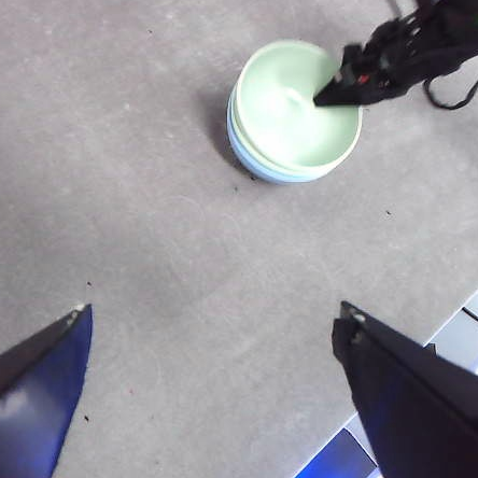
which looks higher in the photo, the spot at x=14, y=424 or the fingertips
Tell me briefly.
The fingertips are higher in the photo.

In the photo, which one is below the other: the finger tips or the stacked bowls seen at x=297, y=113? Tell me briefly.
The finger tips appear below the stacked bowls seen at x=297, y=113 in the photo.

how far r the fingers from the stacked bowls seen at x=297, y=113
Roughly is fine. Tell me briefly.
Around 45cm, I'd say.

